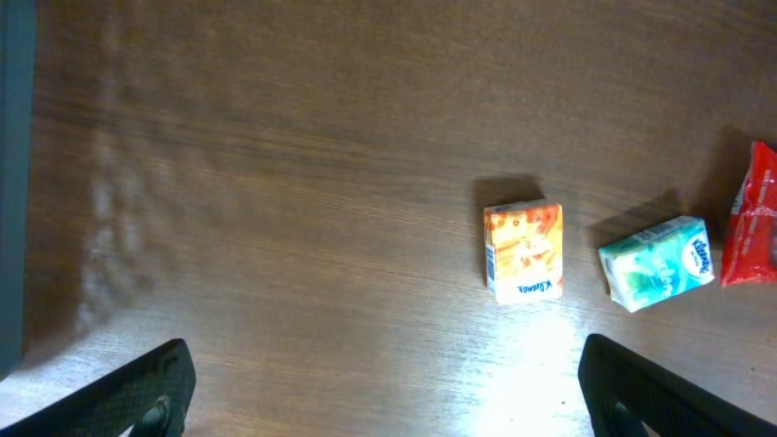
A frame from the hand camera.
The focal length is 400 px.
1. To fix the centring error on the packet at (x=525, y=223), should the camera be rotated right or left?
right
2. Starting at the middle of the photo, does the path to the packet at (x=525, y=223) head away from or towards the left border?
away from
